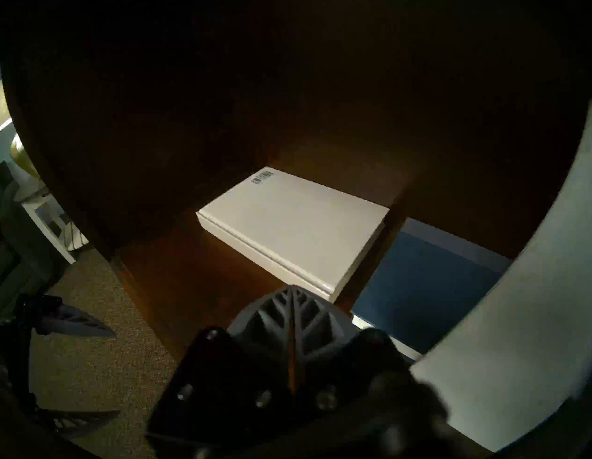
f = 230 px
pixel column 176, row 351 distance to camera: 230 mm.
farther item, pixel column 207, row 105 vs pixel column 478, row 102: Pixel column 207, row 105.
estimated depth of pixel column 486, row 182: 208 mm.
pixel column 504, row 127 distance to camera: 167 mm.
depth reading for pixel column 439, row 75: 178 mm.
